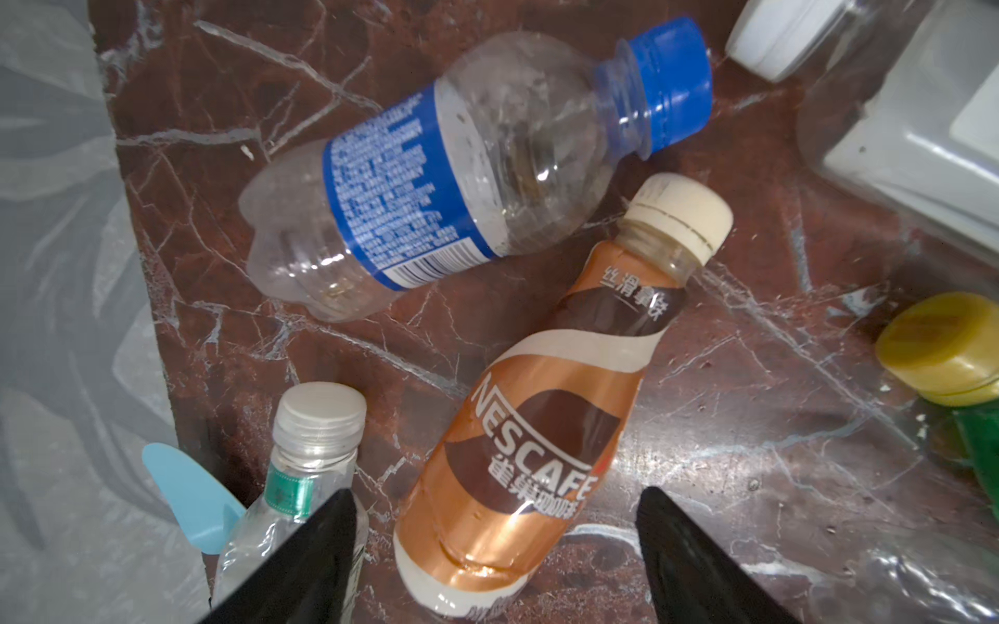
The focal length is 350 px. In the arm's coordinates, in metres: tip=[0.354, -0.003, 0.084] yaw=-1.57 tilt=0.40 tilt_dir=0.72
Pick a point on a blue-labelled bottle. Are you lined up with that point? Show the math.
Blue-labelled bottle: at (433, 183)
Spot straight below the gripper: (510, 470)
Offset right in the picture ≈ -0.022 m
Offset up in the picture ≈ 0.083 m
Picture right, in the arm's axes = (cos(yaw), sin(yaw)) = (cos(-1.57), sin(-1.57)) = (0.001, -1.000)
Picture up, in the arm's axes = (-sin(yaw), cos(yaw)) = (1.000, 0.001)
Move = offset right × picture right + offset up × picture up = -0.022 × (0.001, -1.000) + 0.083 × (1.000, 0.001) = (0.083, 0.022) m
Target = tip + move = (0.354, -0.003) + (0.083, 0.022) = (0.437, 0.019) m
Distance to move = √(0.083² + 0.022²) = 0.086 m
Lined up (within 0.02 m)? 0.086 ≥ 0.02, so no
